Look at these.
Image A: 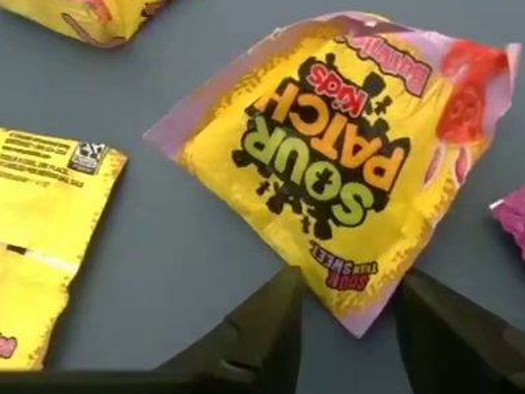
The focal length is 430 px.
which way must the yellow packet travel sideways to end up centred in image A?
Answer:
left
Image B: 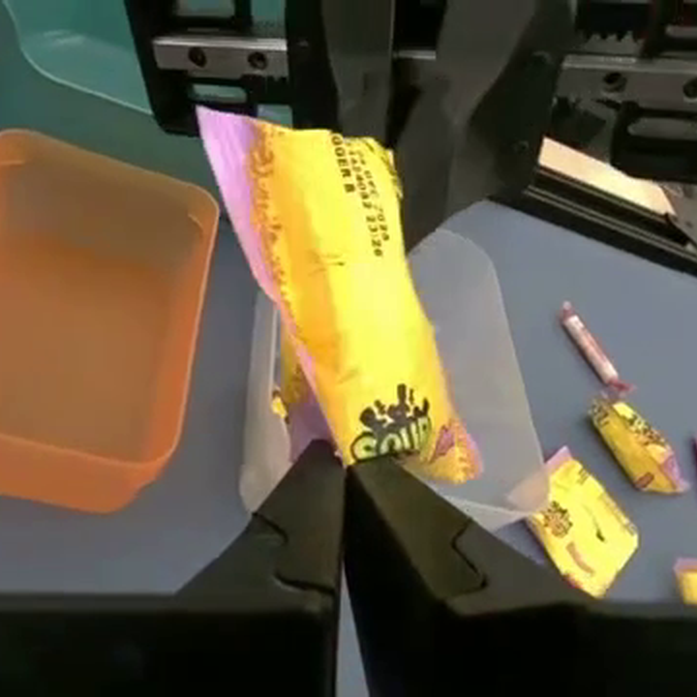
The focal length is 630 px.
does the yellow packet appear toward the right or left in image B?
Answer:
right
